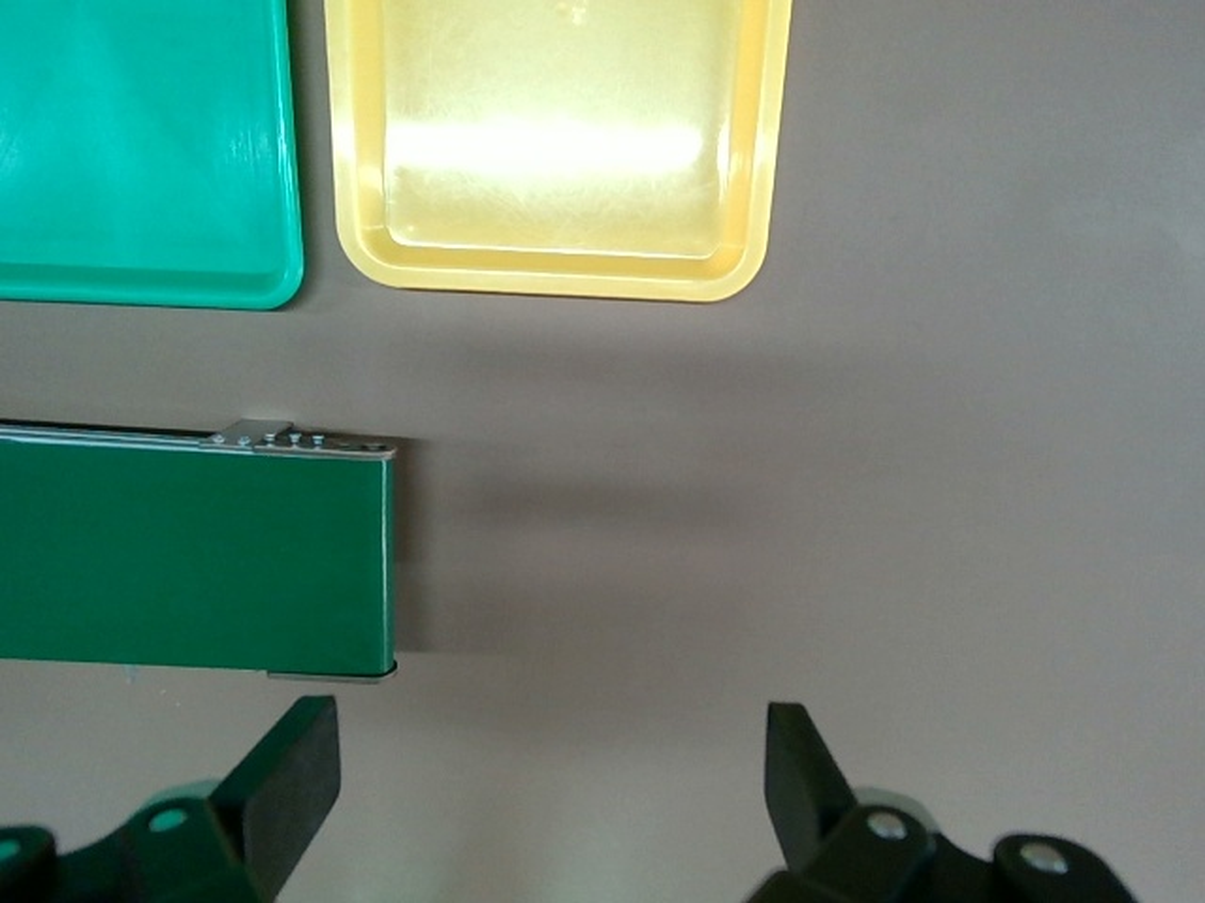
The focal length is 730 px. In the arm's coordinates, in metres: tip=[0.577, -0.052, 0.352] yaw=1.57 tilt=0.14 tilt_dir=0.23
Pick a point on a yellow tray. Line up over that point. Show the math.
Yellow tray: at (533, 145)
Where the gripper would land: (569, 414)
Gap right in the picture ≈ -0.018 m
Gap up in the picture ≈ 0.174 m
Picture right, in the arm's axes = (cos(yaw), sin(yaw)) = (cos(1.57), sin(1.57)) = (0.001, 1.000)
Picture up, in the arm's axes = (-sin(yaw), cos(yaw)) = (-1.000, 0.001)
Move = gap right × picture right + gap up × picture up = -0.018 × (0.001, 1.000) + 0.174 × (-1.000, 0.001) = (-0.174, -0.018) m
New position = tip + move = (0.577, -0.052) + (-0.174, -0.018) = (0.403, -0.070) m
Length of the move = √((-0.174)² + (-0.018)²) = 0.175 m
Lined up before the move (within 0.02 m)? 0.175 ≥ 0.02, so no
